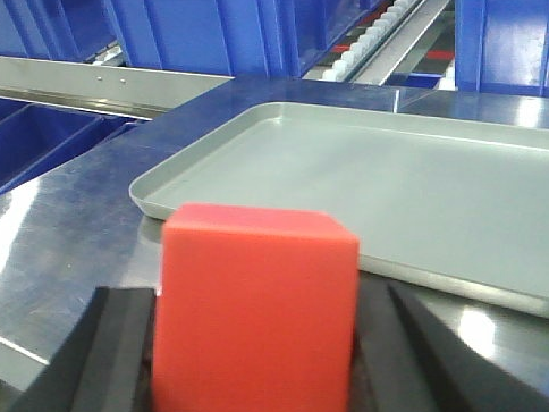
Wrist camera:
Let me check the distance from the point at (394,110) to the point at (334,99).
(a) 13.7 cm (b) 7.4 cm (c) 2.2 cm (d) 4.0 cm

(b)

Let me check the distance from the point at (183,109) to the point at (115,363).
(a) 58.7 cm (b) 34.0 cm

(a)

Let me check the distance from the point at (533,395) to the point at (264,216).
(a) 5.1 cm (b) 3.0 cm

(a)

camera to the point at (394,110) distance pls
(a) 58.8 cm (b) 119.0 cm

(a)

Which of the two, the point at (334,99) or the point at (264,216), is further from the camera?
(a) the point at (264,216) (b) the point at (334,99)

(b)

